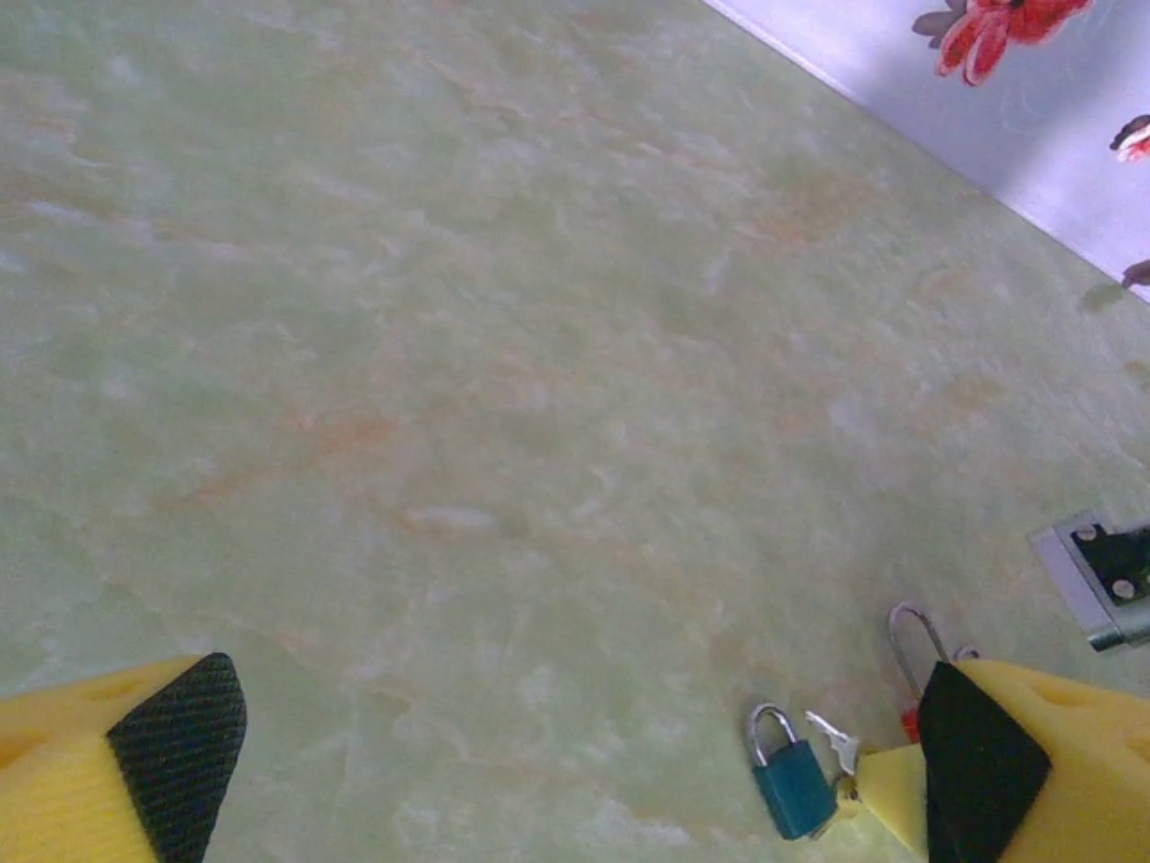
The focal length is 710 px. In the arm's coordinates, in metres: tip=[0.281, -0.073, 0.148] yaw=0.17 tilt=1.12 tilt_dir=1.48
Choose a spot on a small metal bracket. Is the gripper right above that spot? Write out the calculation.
Small metal bracket: pixel (1095, 578)
Spot straight below the gripper: (363, 754)
Gap right in the image ~ 0.191 m
Gap up in the image ~ 0.051 m
Image right, in the arm's axes = (cos(yaw), sin(yaw)) = (cos(0.17), sin(0.17)) = (0.986, 0.169)
Image up, in the arm's axes = (-sin(yaw), cos(yaw)) = (-0.169, 0.986)
Move = gap right * image right + gap up * image up = 0.191 * (0.986, 0.169) + 0.051 * (-0.169, 0.986) = (0.180, 0.083) m
Target = tip + move = (0.281, -0.073) + (0.180, 0.083) = (0.461, 0.010) m
Distance to move = sqrt(0.180**2 + 0.083**2) = 0.198 m
Lined up (within 0.02 m)? 0.198 >= 0.02, so no
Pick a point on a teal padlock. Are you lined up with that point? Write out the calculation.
Teal padlock: pixel (791, 782)
Spot straight below the gripper: (363, 754)
Gap right in the image ~ 0.146 m
Gap up in the image ~ -0.001 m
Image right, in the arm's axes = (cos(yaw), sin(yaw)) = (cos(0.17), sin(0.17)) = (0.986, 0.169)
Image up, in the arm's axes = (-sin(yaw), cos(yaw)) = (-0.169, 0.986)
Move = gap right * image right + gap up * image up = 0.146 * (0.986, 0.169) + (-0.001) * (-0.169, 0.986) = (0.144, 0.024) m
Target = tip + move = (0.281, -0.073) + (0.144, 0.024) = (0.425, -0.049) m
Distance to move = sqrt(0.144**2 + 0.024**2) = 0.146 m
Lined up (within 0.02 m)? 0.146 >= 0.02, so no
